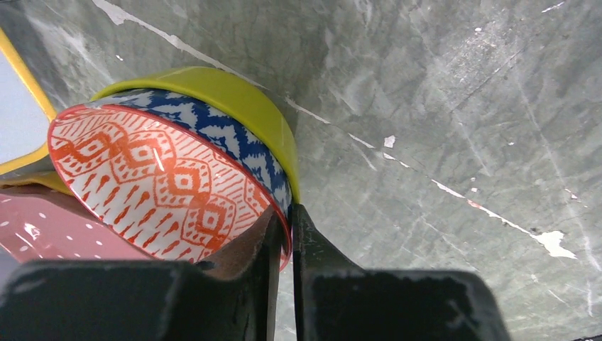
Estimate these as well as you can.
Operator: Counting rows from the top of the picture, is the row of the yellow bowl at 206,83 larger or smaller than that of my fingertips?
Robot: smaller
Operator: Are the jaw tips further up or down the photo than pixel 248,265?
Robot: up
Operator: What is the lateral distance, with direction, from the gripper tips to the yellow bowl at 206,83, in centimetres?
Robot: left: 3.3 centimetres
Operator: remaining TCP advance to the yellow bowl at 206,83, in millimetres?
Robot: 26 millimetres
